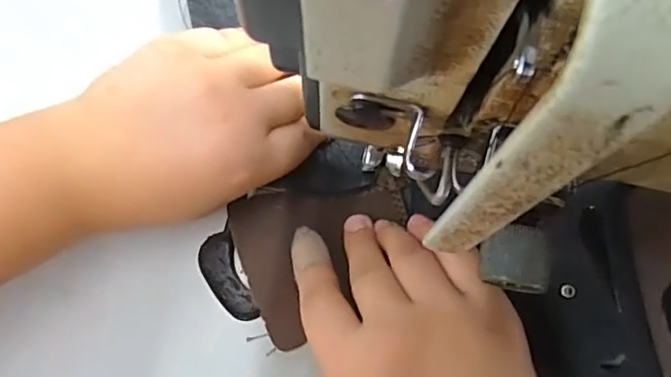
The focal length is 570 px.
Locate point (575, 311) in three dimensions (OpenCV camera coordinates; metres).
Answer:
(0.099, 0.051, 0.237)

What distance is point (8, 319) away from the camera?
0.280 meters

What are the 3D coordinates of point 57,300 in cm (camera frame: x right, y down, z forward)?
(-13.7, 5.5, 28.2)

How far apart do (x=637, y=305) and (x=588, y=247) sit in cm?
2.9

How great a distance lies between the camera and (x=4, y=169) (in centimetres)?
22.0

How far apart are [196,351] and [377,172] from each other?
0.124 meters

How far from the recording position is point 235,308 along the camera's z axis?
28.5 centimetres

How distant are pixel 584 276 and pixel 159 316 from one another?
7.68 inches

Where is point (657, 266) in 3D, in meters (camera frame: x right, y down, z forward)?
(0.122, 0.030, 0.217)

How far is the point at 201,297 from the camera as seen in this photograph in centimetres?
28.3

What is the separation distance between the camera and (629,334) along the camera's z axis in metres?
0.221

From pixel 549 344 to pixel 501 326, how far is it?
4.7cm

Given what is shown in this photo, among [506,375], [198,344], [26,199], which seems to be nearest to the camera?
[506,375]

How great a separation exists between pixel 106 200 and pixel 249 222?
2.64 inches

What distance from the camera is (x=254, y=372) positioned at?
27.6 cm

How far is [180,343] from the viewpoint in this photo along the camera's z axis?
10.93 inches

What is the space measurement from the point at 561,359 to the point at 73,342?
225 mm

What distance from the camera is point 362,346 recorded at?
20.9 centimetres

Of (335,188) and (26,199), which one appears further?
(335,188)

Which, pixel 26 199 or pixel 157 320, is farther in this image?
pixel 157 320

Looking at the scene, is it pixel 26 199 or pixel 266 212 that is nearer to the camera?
pixel 26 199

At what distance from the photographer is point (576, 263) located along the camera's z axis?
24.0cm

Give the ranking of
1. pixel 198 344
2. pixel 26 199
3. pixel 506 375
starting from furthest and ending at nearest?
pixel 198 344 > pixel 26 199 > pixel 506 375
